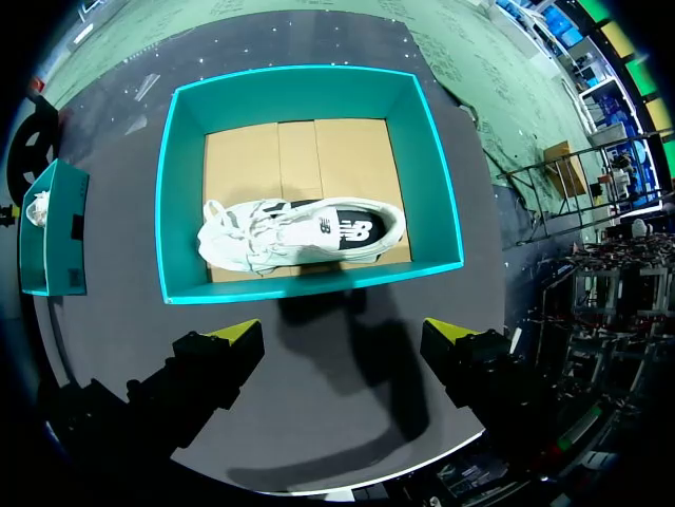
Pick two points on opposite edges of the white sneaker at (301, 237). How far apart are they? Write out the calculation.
Real span: about 7.4 cm
Endpoints: (300, 202), (302, 263)
Span in the image = sqrt((302 - 300)^2 + (263 - 202)^2) = 61 px
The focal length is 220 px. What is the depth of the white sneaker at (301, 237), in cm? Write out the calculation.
Distance from the camera = focal length * real span / span in the image = 220 * 7.4 / 61 = 26.7 cm
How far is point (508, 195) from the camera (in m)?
1.438
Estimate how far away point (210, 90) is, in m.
0.227
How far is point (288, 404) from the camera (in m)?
0.332
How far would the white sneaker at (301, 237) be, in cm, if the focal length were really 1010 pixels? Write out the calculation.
Distance from the camera = focal length * real span / span in the image = 1010 * 7.4 / 61 = 122.5 cm
